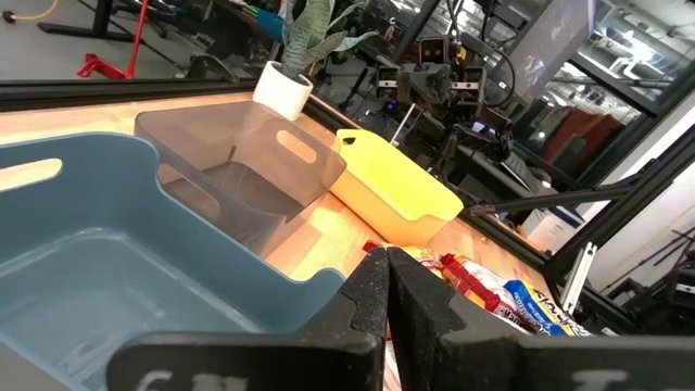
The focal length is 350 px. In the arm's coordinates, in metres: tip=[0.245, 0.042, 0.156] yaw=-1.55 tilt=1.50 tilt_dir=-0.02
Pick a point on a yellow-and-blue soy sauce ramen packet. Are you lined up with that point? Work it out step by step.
Yellow-and-blue soy sauce ramen packet: pixel (541, 313)
Going straight down, the gripper lands: below the image
Offset right in the image ≈ 0.247 m
Offset up in the image ≈ 0.175 m
Image right, in the arm's axes = (cos(yaw), sin(yaw)) = (cos(-1.55), sin(-1.55)) = (0.021, -1.000)
Image up, in the arm's axes = (-sin(yaw), cos(yaw)) = (1.000, 0.021)
Move = offset right · image right + offset up · image up = 0.247 · (0.021, -1.000) + 0.175 · (1.000, 0.021) = (0.180, -0.243) m
New position = tip + move = (0.245, 0.042) + (0.180, -0.243) = (0.425, -0.201) m
Length of the move = √(0.180² + (-0.243)²) = 0.302 m
Lined up (within 0.02 m)? 0.302 ≥ 0.02, so no
